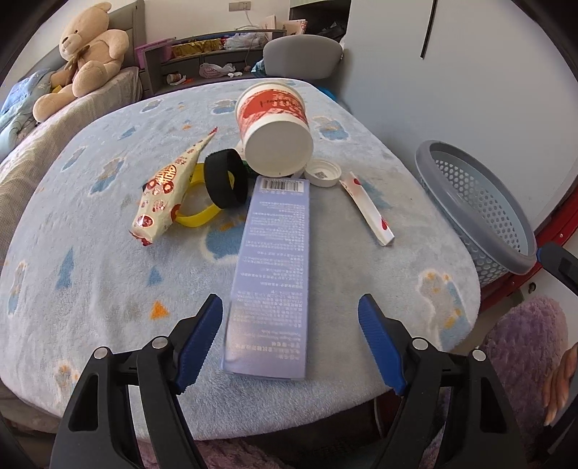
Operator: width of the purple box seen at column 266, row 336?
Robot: 4.4 cm.
